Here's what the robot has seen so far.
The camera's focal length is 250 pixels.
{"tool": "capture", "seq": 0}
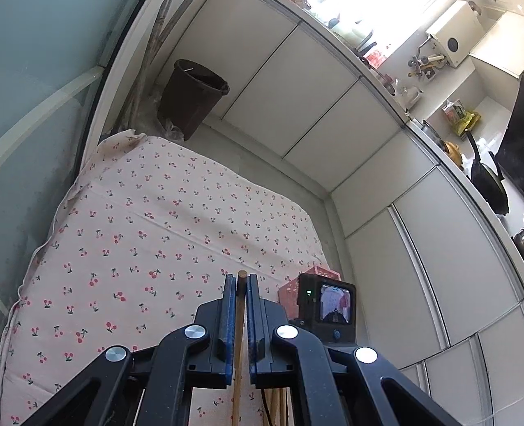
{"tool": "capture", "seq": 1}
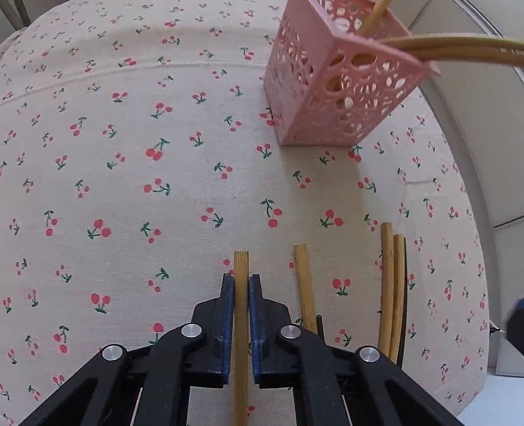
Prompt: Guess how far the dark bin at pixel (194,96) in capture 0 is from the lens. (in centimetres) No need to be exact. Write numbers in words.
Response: Eighty-seven centimetres

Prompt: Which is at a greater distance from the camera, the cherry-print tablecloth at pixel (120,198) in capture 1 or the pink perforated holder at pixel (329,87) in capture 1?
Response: The cherry-print tablecloth

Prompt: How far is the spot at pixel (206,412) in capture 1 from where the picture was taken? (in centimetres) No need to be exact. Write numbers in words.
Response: Twelve centimetres

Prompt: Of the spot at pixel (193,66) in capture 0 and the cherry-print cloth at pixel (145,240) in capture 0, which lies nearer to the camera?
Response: The cherry-print cloth at pixel (145,240) in capture 0

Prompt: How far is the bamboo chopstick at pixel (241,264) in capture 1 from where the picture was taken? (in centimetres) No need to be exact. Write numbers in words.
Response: Thirteen centimetres

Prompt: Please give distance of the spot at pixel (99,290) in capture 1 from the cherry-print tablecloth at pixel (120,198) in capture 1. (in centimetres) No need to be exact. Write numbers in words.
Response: Six centimetres

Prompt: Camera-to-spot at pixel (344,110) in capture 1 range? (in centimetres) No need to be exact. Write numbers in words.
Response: Fourteen centimetres

